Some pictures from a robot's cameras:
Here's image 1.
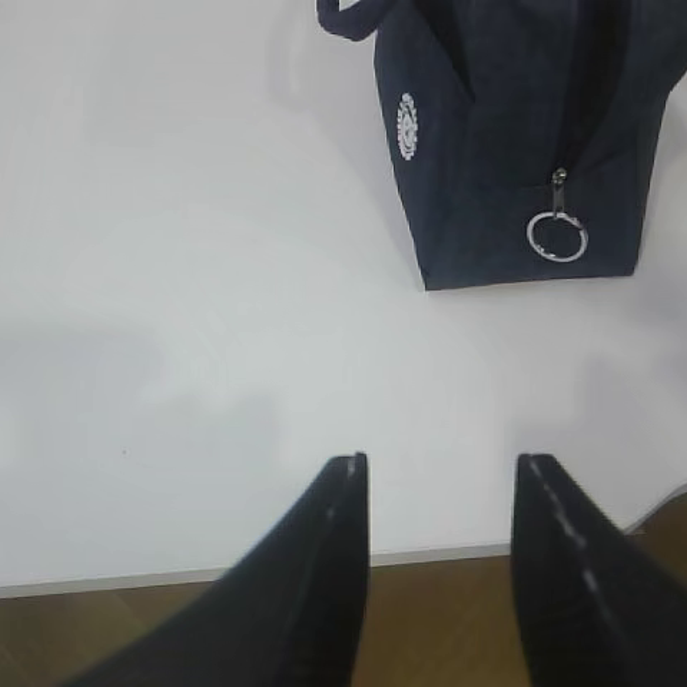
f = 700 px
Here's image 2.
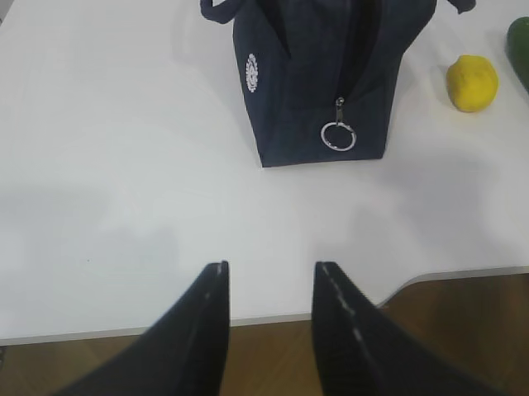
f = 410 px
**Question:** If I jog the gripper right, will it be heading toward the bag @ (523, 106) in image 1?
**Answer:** yes

